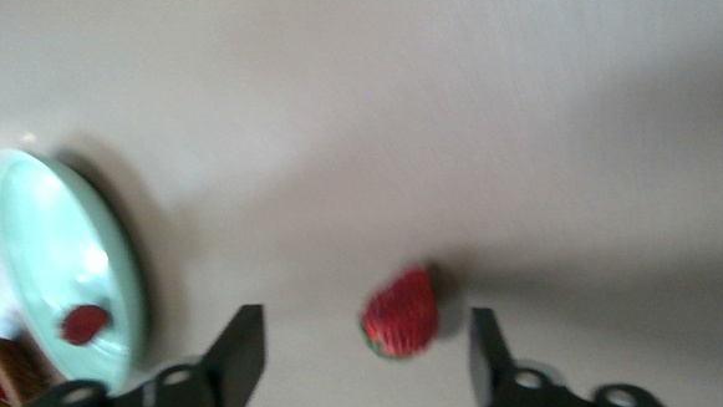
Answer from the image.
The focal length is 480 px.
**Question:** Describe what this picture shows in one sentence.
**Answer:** A strawberry lies on a pale surface near the two dark fingers of a gripper, with a mint-green dish holding another red item at the left edge.

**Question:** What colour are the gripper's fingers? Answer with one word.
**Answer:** Black

**Question:** How much more must the gripper move forward for its fingers to be level with the berry located at <402, 314> (inches)?
**Answer:** 0.6

**Question:** The berry located at <402, 314> sits on which side of the fingers, left or right?
**Answer:** right

